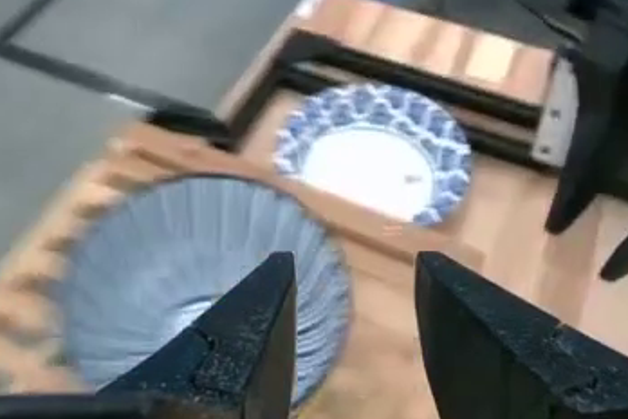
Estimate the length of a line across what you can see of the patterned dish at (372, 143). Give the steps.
True span: about 18.6 cm
Edge pixels: (293, 112), (468, 179)
Span in the image = sqrt((468 - 293)^2 + (179 - 112)^2) = 187 px
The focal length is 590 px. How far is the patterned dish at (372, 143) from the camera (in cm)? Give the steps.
Distance from the camera = focal length * true span / span in the image = 590 * 18.6 / 187 = 58.7 cm
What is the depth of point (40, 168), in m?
1.68
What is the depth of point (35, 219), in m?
1.56
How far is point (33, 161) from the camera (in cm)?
169.4
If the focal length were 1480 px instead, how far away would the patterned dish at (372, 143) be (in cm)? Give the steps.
Distance from the camera = focal length * true span / span in the image = 1480 * 18.6 / 187 = 147.2 cm
